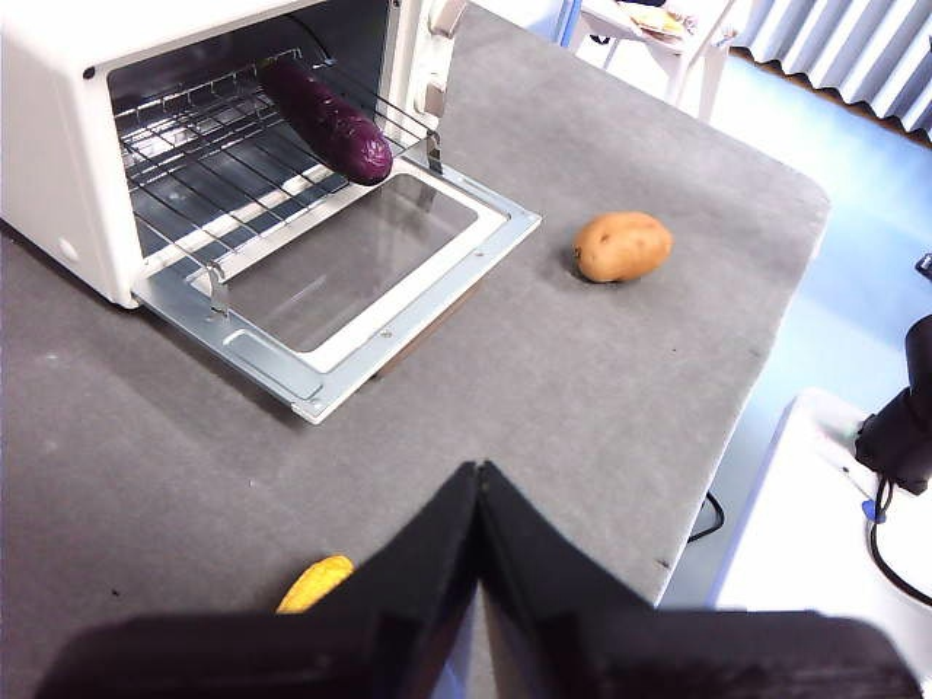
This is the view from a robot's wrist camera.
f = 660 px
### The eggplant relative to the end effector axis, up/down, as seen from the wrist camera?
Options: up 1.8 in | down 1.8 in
up 1.8 in

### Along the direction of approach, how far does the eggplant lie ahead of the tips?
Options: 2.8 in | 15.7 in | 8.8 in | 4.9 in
15.7 in

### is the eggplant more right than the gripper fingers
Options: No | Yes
No

